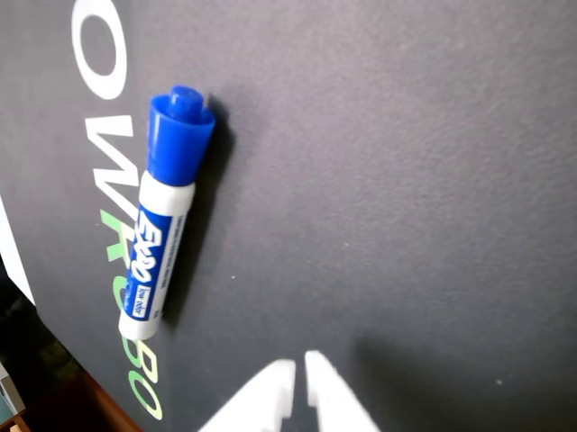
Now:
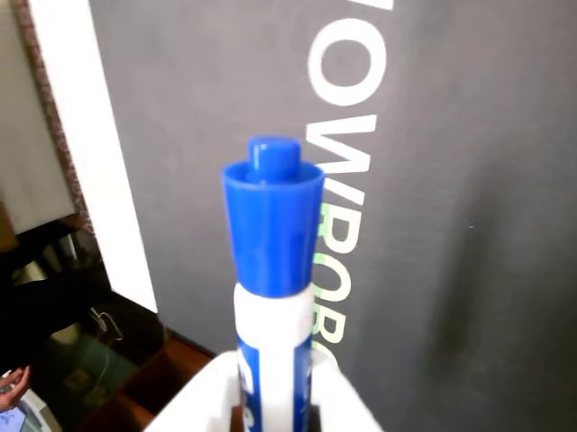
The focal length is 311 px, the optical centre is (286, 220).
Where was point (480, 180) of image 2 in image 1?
[230, 219]
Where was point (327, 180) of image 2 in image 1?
[112, 191]
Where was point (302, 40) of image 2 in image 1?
[61, 14]
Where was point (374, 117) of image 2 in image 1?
[129, 118]
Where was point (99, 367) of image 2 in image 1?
hidden
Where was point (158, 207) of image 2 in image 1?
[12, 196]
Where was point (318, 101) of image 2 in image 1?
[85, 91]
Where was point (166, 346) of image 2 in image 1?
hidden
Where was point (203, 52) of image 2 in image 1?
[7, 27]
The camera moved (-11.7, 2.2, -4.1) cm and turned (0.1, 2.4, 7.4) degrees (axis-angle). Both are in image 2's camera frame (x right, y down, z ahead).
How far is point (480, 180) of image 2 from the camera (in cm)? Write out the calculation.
In image 1: (230, 219)
Lens distortion: small
Corrected for the turn = (230, 219) rotated by (-0.1, -2.4, -7.4) degrees = (217, 228)
Parallax in x = 217 - 480 = -263 px
Pixels from centre = 217 - 286 = -69 px
Depth = (focal length * move right - pixels from centre * move ahead) / parallax = (311 * (-11.7) - (-69) * (-4.1)) / (-263) = (-3638.7 - 282.9) / (-263) = -3921.6 / (-263) = 14.9 cm
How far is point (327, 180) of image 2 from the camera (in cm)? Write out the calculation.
In image 1: (112, 191)
Lens distortion: small
Corrected for the turn = (112, 191) rotated by (-0.1, -2.4, -7.4) degrees = (92, 215)
Parallax in x = 92 - 327 = -235 px
Pixels from centre = 92 - 286 = -194 px
Depth = (focal length * move right - pixels from centre * move ahead) / parallax = (311 * (-11.7) - (-194) * (-4.1)) / (-235) = (-3638.7 - 795.4) / (-235) = -4434.1 / (-235) = 18.9 cm
